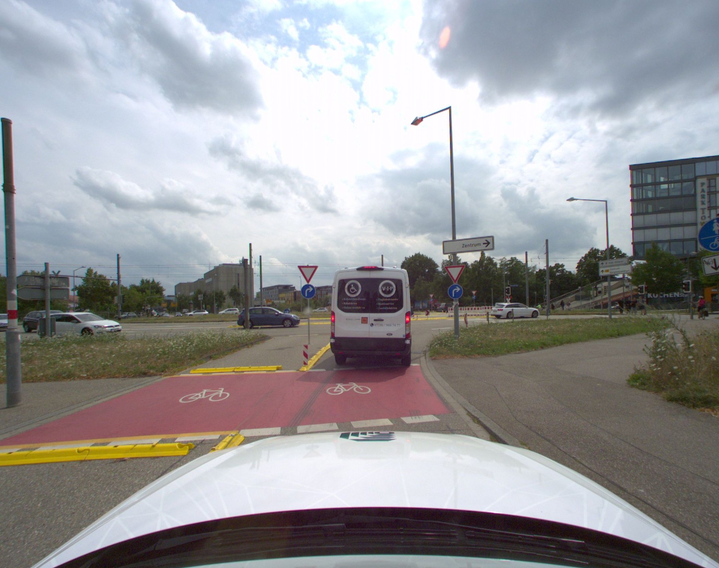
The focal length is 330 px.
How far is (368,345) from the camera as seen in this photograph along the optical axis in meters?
7.64

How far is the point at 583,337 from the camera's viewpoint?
13016 millimetres

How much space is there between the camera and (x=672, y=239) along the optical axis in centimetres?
6612

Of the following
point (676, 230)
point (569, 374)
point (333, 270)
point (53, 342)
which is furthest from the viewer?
point (676, 230)

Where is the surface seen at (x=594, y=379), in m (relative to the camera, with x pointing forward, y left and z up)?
(6.16, -4.45, -1.78)

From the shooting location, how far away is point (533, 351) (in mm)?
10474

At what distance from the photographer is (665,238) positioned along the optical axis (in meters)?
66.5

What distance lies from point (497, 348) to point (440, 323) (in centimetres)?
1557

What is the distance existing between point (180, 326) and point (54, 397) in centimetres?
2319

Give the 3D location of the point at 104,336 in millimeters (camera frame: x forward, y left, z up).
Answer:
(15034, 11522, -2358)

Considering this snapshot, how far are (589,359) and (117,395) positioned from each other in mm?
10406

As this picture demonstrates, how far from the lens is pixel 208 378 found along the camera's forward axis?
23.4 ft

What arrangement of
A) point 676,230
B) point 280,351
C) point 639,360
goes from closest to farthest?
point 639,360
point 280,351
point 676,230

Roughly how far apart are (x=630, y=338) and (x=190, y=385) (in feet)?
50.8

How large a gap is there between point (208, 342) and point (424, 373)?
7.25 metres

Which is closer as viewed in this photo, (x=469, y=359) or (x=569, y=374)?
(x=569, y=374)

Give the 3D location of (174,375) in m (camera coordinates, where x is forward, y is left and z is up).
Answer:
(7.46, 4.18, -2.06)

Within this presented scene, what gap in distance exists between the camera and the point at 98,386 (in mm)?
6603

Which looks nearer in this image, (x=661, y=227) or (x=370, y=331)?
(x=370, y=331)

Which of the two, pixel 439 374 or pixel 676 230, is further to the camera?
pixel 676 230

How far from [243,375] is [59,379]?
4135mm

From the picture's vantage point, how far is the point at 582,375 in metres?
6.49

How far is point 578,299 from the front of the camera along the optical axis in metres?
75.3
